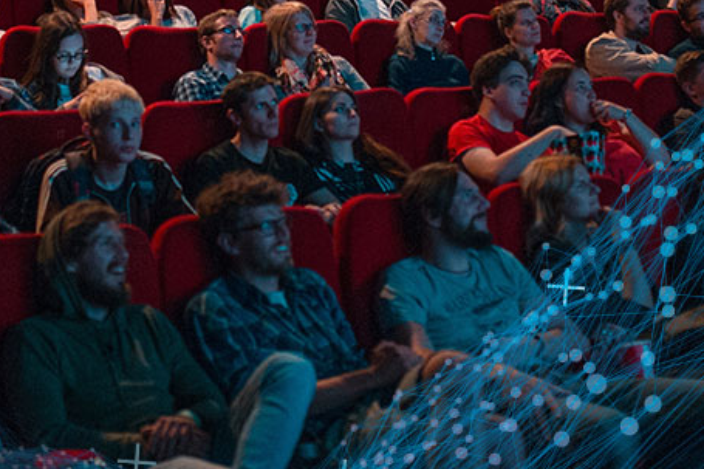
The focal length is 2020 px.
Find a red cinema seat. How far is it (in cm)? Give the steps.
Location: (205, 263)
Opposite edges: (157, 265), (330, 240)
Size in pixels = √((330 − 157)² + (265 − 240)²) = 175 px
Real size ≈ 39.2 cm
Depth = focal length × real size ÷ size in pixels = 2020 × 39.2 ÷ 175 = 452.5 cm
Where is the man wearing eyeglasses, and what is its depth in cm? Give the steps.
Location: (280, 336)
Opposite edges: (228, 175), (321, 460)
Size in pixels = √((321 − 228)² + (460 − 175)²) = 300 px
Real size ≈ 65.2 cm
Depth = focal length × real size ÷ size in pixels = 2020 × 65.2 ÷ 300 = 439.0 cm
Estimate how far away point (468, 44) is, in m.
6.84
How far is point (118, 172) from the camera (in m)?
5.03
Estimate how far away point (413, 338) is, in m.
4.58
